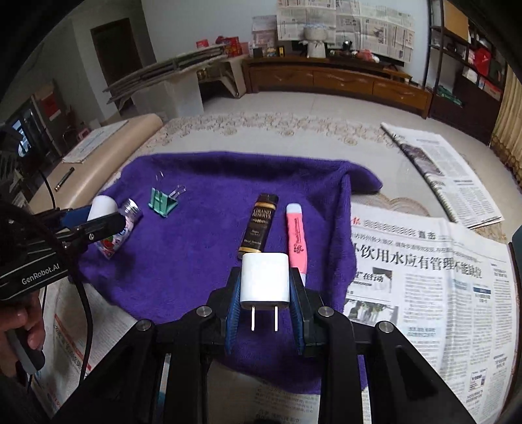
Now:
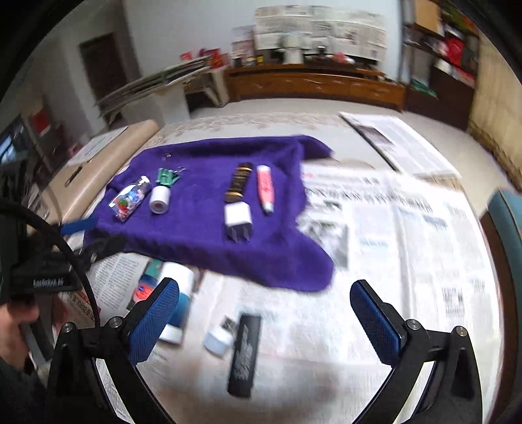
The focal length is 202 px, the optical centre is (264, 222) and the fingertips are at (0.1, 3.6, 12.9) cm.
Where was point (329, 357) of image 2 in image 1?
out of view
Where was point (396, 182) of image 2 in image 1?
[452, 237]
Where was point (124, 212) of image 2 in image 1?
[108, 248]
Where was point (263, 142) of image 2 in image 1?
[294, 165]
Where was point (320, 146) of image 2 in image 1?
[369, 178]
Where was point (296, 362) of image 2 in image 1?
out of view
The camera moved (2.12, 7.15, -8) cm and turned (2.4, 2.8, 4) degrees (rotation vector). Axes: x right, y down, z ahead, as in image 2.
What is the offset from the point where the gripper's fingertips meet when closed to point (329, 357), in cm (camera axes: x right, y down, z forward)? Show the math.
In image 1: out of view, so can't triangulate
Estimated depth ≈ 14.1 cm
Right of the camera ≈ 5.7 cm
Down from the camera ≈ 11.8 cm
From the fingertips = (right, down, depth) − fingertips = (5.7, 11.8, 14.1) − (0.1, 3.6, 12.9) = (5.6, 8.2, 1.2) cm
Between the fingers? no
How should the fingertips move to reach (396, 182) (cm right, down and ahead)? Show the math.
In image 1: (452, 237)
Lens distortion: too large to triangulate
Estimated depth ≈ 25.4 cm
Right of the camera ≈ 20.1 cm
Down from the camera ≈ -6.1 cm
From the fingertips = (right, down, depth) − fingertips = (20.1, -6.1, 25.4) − (0.1, 3.6, 12.9) = (20.0, -9.7, 12.5) cm
Between the fingers? no
